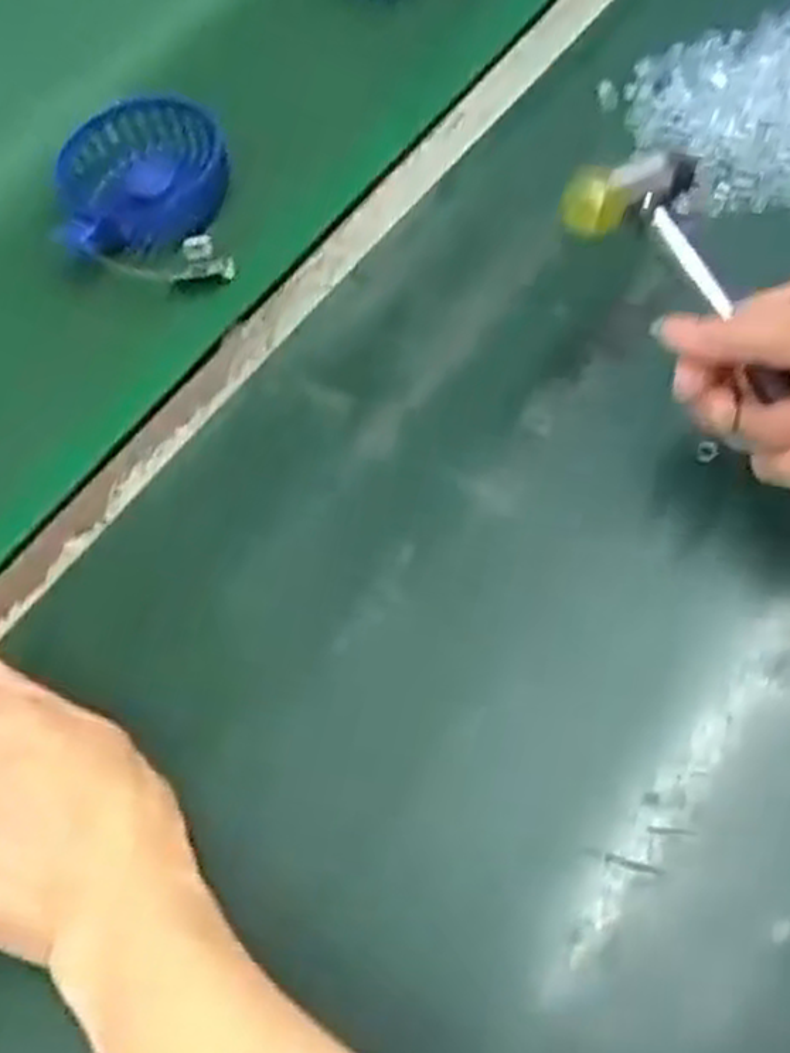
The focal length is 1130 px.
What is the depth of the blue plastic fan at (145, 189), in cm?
61.4
